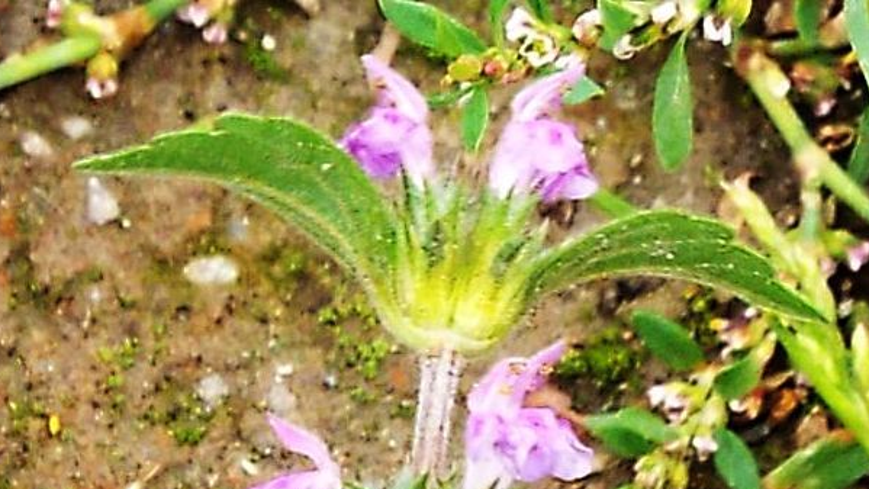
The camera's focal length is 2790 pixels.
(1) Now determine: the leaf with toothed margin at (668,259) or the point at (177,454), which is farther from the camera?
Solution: The point at (177,454).
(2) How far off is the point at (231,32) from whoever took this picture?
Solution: Roughly 31 cm.
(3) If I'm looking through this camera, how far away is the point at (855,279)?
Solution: Roughly 31 cm.
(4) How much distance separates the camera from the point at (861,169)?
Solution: Roughly 30 cm.
